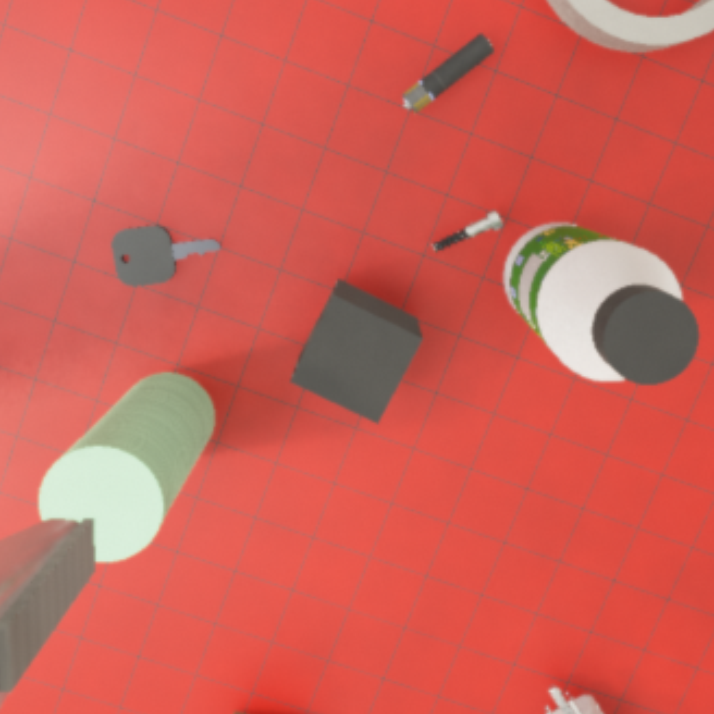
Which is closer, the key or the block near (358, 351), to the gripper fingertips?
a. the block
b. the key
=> a.
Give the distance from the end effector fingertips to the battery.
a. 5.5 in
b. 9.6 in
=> b.
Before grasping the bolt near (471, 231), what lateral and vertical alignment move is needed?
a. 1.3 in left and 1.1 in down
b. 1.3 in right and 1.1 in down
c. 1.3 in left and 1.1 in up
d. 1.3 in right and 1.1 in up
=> d.
